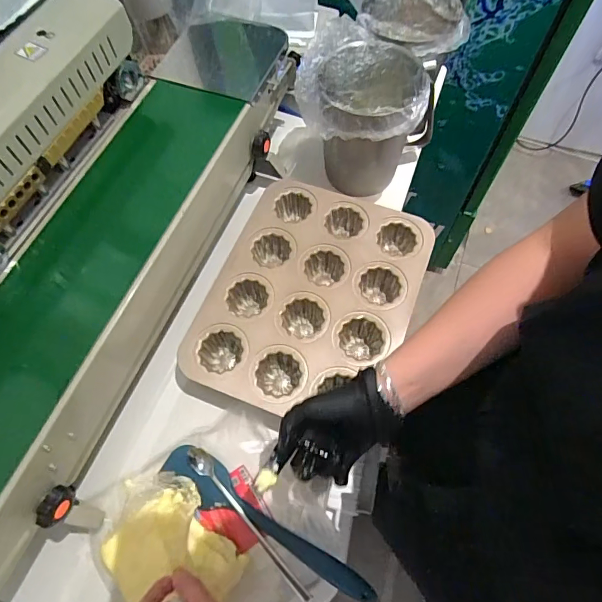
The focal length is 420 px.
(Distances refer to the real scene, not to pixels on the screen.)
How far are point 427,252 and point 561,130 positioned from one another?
130.7 centimetres

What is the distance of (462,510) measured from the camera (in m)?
0.354

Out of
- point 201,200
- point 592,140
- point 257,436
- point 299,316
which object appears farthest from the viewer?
point 592,140

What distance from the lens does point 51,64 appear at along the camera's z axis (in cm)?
44.5

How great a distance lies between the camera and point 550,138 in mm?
1503

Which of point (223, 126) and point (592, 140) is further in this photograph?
point (592, 140)

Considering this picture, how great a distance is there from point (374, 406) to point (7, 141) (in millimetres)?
442

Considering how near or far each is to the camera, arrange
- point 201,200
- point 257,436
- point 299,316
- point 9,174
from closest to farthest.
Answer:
point 9,174 < point 257,436 < point 299,316 < point 201,200

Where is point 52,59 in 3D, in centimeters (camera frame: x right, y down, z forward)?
(-26.5, -25.8, 44.7)

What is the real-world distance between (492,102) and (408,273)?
20.09 inches

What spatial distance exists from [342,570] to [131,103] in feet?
2.073

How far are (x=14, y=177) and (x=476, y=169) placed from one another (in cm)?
95.2

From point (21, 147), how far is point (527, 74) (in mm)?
830

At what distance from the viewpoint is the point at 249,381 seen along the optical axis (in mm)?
505

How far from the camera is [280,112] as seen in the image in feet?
2.423

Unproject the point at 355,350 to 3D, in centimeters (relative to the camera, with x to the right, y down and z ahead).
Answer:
(7.4, 6.7, 56.5)

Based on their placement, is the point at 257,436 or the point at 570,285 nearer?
the point at 570,285

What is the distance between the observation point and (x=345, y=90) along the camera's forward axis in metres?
0.542

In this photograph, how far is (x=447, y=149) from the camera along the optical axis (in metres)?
0.962

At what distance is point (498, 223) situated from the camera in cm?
151.9

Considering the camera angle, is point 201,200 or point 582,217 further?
point 201,200

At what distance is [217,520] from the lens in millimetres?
483

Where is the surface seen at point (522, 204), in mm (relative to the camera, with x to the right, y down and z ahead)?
(841, -365, 1586)
